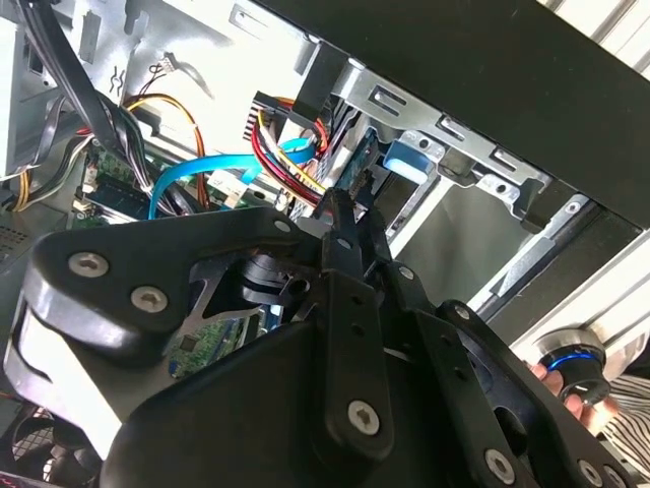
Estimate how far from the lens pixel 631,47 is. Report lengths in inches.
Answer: 10.7
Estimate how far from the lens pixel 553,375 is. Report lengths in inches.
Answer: 15.3
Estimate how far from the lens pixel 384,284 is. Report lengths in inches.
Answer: 4.9
